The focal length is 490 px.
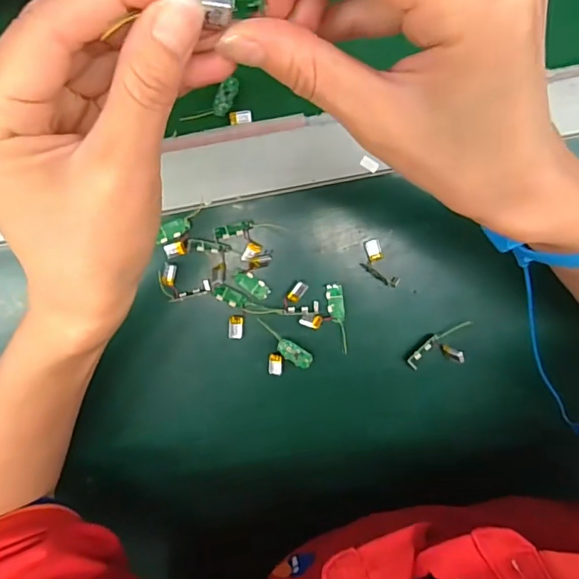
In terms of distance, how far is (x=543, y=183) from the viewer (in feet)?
0.58

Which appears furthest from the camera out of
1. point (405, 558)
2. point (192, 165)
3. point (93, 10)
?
point (192, 165)

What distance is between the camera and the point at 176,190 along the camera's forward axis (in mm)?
340

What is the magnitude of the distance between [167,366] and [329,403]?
12.1 cm

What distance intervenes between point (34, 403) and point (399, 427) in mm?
244

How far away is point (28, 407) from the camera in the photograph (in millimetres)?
224

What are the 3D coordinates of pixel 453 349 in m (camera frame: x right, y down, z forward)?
(0.121, 0.044, 0.363)

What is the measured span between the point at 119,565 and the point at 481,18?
12.66 inches

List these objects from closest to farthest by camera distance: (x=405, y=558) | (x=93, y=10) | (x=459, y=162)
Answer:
1. (x=93, y=10)
2. (x=459, y=162)
3. (x=405, y=558)

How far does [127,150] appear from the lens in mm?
153

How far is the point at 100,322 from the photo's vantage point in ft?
0.60

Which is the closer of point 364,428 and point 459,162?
point 459,162

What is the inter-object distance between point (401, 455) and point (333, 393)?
0.217ft

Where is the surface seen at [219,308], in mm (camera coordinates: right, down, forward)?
(-50, 14, 352)

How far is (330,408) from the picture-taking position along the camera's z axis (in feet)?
1.20

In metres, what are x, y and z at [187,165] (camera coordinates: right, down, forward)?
(-0.070, -0.085, 0.340)

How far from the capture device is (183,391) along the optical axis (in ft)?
1.18

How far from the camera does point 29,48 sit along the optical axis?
135 millimetres

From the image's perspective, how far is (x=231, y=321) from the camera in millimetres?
354

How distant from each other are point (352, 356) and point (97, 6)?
0.914 ft

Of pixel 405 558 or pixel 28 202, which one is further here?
pixel 405 558

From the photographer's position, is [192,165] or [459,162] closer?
[459,162]

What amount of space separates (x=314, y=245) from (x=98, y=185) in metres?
0.21
